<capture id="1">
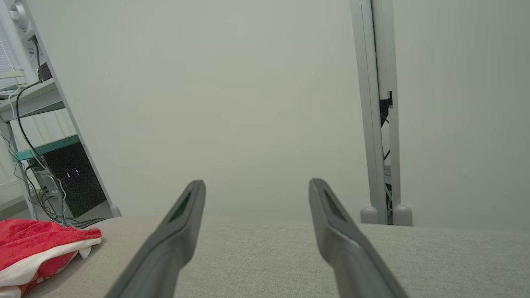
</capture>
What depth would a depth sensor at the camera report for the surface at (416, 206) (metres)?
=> 0.579m
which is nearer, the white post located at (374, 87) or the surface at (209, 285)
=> The surface at (209, 285)
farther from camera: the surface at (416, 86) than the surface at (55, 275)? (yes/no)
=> Yes
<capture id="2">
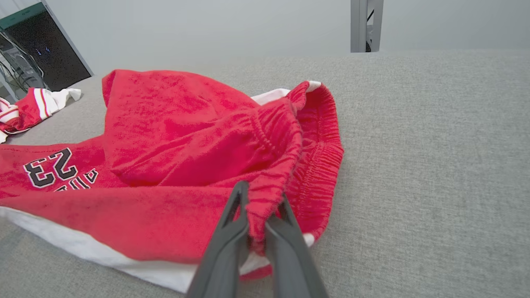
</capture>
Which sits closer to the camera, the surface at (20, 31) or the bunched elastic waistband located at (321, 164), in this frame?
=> The bunched elastic waistband located at (321, 164)
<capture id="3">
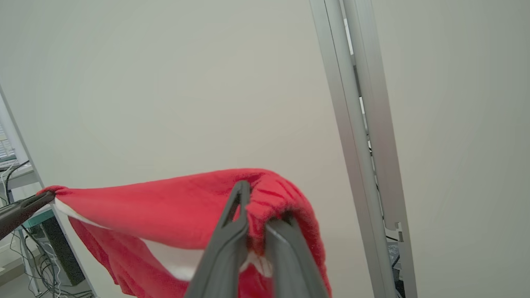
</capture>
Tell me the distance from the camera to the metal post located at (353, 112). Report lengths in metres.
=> 0.368m
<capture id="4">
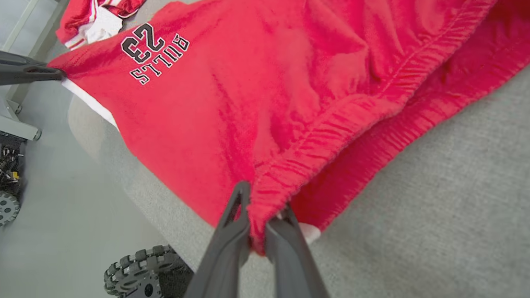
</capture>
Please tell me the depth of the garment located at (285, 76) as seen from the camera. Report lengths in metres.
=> 0.188m
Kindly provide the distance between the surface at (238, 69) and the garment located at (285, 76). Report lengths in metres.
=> 0.046m
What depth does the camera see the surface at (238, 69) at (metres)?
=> 0.213m
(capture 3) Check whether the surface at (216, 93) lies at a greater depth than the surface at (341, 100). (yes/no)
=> Yes
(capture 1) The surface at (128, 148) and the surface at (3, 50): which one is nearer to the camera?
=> The surface at (128, 148)
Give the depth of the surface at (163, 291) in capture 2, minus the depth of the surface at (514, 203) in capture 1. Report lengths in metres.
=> -0.343m
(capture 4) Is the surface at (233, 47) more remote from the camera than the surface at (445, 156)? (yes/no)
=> Yes
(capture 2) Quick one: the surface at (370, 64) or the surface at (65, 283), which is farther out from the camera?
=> The surface at (370, 64)
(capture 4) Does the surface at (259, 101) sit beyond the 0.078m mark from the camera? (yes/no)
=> Yes
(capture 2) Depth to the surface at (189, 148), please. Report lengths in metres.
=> 0.158m
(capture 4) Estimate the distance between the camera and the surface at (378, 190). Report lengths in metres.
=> 0.156m
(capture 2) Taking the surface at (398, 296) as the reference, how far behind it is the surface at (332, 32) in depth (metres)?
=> 0.472m
